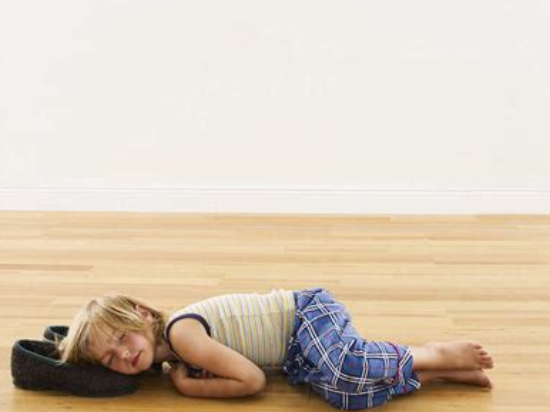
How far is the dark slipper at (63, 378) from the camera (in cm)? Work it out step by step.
Edge pixels: (10, 362), (138, 377)
True span across the view ~ 28.7 cm
Span in the image = sqrt((138 - 10)**2 + (377 - 362)**2) = 129 px
Focal length ~ 970 px
Distance = focal length * true span / span in the image = 970 * 28.7 / 129 = 215.8 cm
